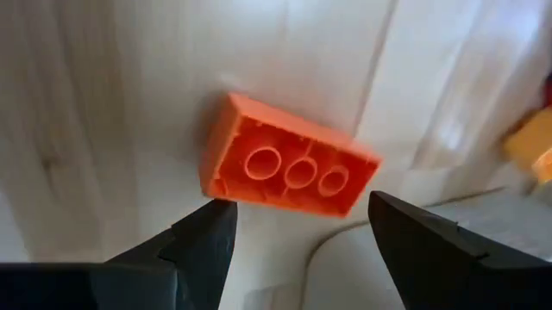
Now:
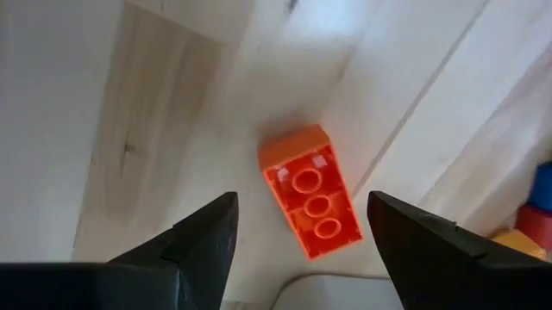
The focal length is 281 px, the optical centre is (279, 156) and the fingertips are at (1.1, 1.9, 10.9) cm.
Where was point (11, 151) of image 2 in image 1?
out of view
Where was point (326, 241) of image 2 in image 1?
[342, 193]
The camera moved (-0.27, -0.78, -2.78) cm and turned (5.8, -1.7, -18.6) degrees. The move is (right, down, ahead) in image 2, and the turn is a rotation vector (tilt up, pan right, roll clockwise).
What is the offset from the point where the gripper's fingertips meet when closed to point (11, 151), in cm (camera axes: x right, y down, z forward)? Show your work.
Same point in image 1: out of view, so can't triangulate
Estimated depth ≈ 11.6 cm
Right of the camera = (x - centre x) * depth / focal length = (11 - 279) * 11.6 / 281 = -11.1 cm
Down from the camera = (y - centre y) * depth / focal length = (151 - 156) * 11.6 / 281 = -0.2 cm
Offset = (right, down, depth) - fingertips = (-11.1, -0.2, 11.6) - (1.1, 1.9, 10.9) = (-12.2, -2.1, 0.7) cm
Between the fingers? no
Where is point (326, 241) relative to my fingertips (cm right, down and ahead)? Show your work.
Same point in image 1: (342, 193)
Lens distortion: small
Without the rotation = (342, 193) rotated by (-5.8, 1.7, 18.6) degrees = (332, 243)
Shift in x = 332 - 326 = 6 px, too small to triangulate
Estimated depth ≈ 13.7 cm
Right of the camera = (x - centre x) * depth / focal length = (326 - 279) * 13.7 / 281 = 2.3 cm
Down from the camera = (y - centre y) * depth / focal length = (241 - 156) * 13.7 / 281 = 4.1 cm
Offset = (right, down, depth) - fingertips = (2.3, 4.1, 13.7) - (1.1, 1.9, 10.9) = (1.2, 2.2, 2.8) cm
Between the fingers? no
